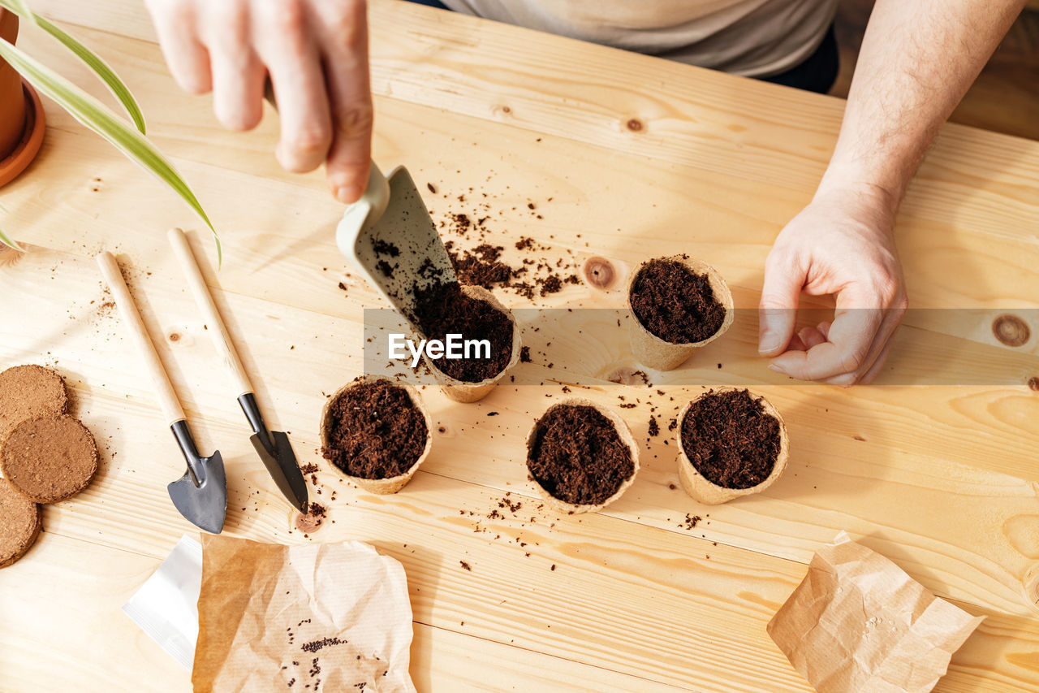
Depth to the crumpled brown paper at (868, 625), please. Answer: about 0.443 m
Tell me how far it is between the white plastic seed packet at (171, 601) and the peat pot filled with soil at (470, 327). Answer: about 0.246 m
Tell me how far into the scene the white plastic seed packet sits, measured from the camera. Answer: about 0.449 m
